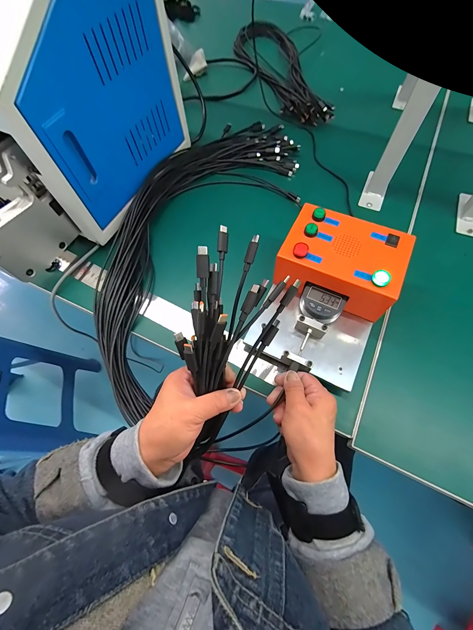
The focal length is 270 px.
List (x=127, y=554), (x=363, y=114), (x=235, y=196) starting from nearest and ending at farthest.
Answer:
(x=127, y=554) < (x=235, y=196) < (x=363, y=114)

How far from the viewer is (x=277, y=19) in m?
0.845

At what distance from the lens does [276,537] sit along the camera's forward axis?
247mm

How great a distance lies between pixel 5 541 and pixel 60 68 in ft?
1.474

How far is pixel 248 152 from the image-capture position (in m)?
0.553

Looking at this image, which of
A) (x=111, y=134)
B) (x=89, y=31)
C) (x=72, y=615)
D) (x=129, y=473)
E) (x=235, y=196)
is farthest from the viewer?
(x=235, y=196)

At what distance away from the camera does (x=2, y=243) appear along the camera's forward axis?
0.362 meters

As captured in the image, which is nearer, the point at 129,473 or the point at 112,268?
the point at 129,473

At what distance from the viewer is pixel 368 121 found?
62.3 centimetres

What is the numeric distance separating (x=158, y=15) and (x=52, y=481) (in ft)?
2.008

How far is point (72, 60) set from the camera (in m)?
0.309

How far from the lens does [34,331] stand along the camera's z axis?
153.6 centimetres

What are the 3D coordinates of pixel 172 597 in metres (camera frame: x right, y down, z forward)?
(-0.044, 0.194, 0.183)

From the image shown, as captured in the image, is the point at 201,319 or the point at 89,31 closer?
the point at 201,319

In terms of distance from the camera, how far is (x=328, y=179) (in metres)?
0.531

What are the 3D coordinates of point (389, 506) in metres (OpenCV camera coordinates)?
(0.594, 0.744, 1.034)

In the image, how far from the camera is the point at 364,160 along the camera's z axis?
55.0 centimetres

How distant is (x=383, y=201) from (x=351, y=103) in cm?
34.9

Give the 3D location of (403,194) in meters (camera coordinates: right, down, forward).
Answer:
(0.316, -0.230, 0.501)

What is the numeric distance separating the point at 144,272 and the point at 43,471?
28.8cm

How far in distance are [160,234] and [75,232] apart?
5.50 inches

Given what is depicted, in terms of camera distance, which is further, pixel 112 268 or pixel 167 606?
pixel 112 268

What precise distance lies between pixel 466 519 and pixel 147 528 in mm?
1176
